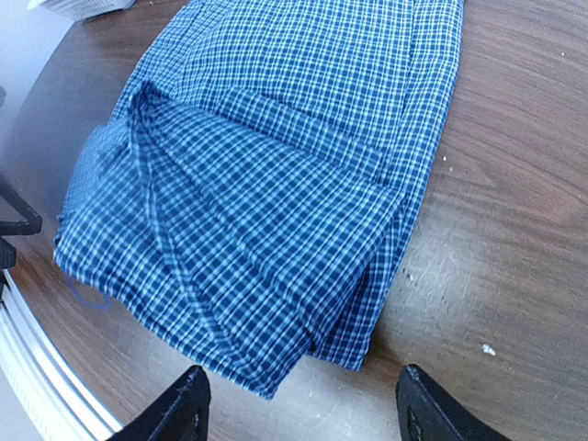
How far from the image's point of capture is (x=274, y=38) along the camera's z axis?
193 mm

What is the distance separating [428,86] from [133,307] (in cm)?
19.9

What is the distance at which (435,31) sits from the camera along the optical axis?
0.175 metres

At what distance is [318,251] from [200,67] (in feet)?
0.572

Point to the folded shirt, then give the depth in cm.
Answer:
(266, 184), 14.4 cm

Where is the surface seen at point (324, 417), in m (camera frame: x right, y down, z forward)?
(0.015, 0.113, 0.153)

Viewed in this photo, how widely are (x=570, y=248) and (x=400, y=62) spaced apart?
158 mm

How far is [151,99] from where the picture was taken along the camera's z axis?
13.9cm

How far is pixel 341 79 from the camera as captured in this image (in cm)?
18.4

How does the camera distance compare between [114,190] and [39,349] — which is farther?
[39,349]

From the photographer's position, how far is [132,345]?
0.200 metres

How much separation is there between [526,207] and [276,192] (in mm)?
143

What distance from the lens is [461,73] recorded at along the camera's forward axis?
17.6 cm

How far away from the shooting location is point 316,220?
143mm

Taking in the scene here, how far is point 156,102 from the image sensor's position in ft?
0.469

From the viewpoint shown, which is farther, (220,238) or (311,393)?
(311,393)

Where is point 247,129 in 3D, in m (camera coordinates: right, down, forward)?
(-0.027, -0.047, 0.158)

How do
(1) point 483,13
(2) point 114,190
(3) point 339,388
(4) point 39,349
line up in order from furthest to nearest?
(4) point 39,349
(1) point 483,13
(3) point 339,388
(2) point 114,190
